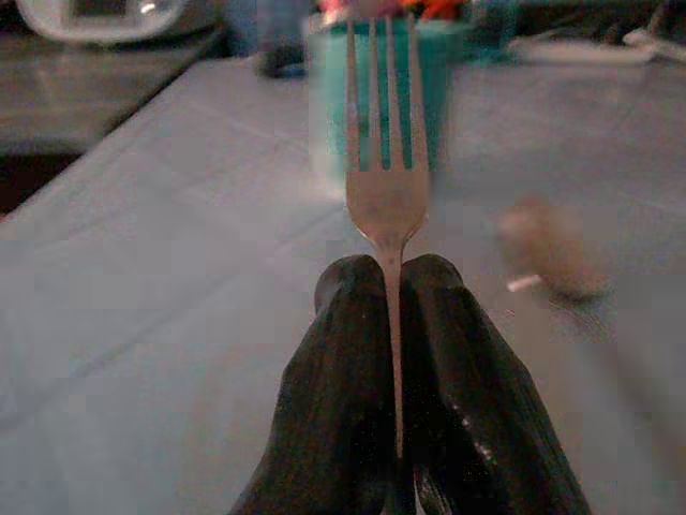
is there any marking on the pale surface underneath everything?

yes, it has faint straight lines running across it.

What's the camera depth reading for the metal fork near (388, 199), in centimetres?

11.4

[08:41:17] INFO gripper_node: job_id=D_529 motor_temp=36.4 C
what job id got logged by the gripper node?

the job id logged was D_529.

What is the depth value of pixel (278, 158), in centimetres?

29.0

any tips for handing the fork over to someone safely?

turn it so the handle faces the person and the tines point away from them.

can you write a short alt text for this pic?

a dark two-fingered gripper holds a utensil upright above a pale surface, with a teal container behind it.

